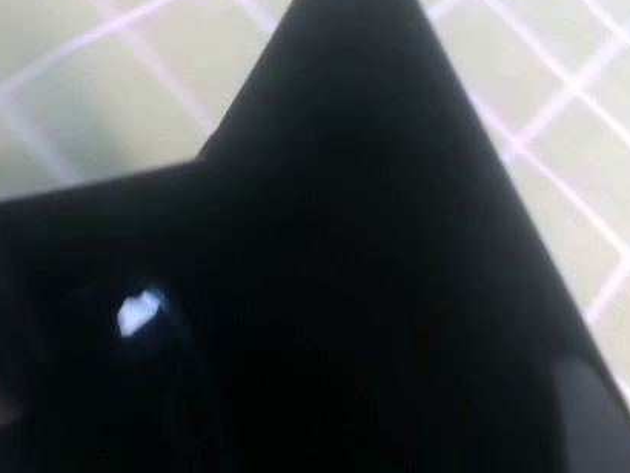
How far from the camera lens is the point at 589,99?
30.6cm

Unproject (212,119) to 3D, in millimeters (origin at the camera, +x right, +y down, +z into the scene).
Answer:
(-25, -29, 228)

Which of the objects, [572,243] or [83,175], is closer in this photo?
[83,175]

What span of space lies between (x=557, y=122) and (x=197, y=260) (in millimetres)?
146

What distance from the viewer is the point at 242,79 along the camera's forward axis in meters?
0.239

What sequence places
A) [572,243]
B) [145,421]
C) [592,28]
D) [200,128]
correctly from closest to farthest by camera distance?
[145,421], [200,128], [572,243], [592,28]

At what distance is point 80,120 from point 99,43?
0.076 feet

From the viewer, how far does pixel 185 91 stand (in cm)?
22.8

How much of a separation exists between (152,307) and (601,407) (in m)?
0.119

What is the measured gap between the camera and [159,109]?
222 millimetres

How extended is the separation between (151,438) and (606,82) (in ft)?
0.672

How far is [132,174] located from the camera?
0.690 feet

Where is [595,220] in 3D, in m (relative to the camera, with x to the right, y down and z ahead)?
(0.080, -0.005, 0.271)

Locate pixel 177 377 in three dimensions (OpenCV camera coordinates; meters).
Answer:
(-0.029, 0.029, 0.193)

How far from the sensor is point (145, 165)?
0.700 feet

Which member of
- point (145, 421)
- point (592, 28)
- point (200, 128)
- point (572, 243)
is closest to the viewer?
point (145, 421)

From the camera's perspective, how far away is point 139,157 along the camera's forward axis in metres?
0.214

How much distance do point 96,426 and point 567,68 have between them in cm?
20.2

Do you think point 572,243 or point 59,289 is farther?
point 572,243

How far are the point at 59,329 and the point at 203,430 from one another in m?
0.036

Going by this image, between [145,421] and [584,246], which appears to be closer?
[145,421]

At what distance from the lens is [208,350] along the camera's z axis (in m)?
0.194

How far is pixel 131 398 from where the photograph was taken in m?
0.186
